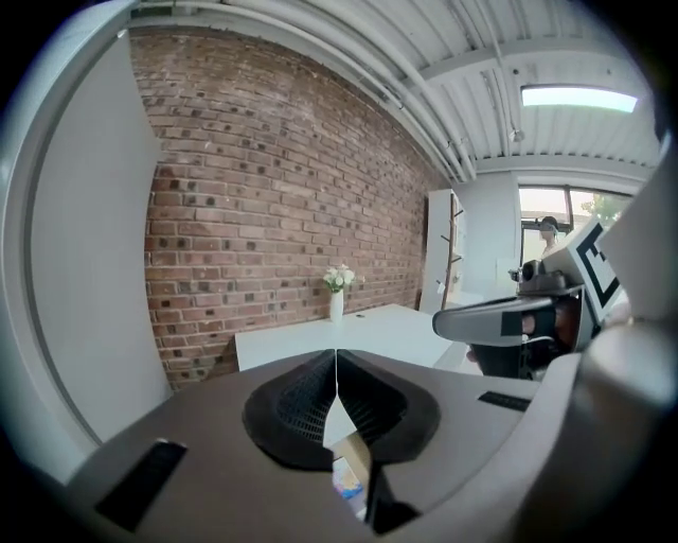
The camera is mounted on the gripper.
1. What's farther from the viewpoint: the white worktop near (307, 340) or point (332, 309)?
point (332, 309)
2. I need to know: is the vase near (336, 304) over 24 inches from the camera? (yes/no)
yes
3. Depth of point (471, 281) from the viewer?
206.8 centimeters
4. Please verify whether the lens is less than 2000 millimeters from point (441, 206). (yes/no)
yes
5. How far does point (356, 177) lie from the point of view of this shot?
96.7 centimeters
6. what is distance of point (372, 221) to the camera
110.4 centimeters
